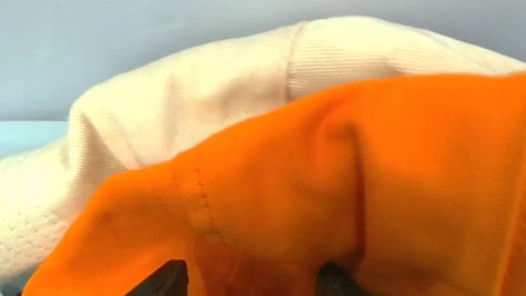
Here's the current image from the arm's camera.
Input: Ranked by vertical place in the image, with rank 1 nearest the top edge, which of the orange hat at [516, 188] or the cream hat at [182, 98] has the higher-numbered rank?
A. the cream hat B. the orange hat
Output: B. the orange hat
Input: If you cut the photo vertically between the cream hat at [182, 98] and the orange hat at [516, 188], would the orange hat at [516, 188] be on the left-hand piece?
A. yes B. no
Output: B. no
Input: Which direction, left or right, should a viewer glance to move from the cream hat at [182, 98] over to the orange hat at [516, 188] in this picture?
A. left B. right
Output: B. right
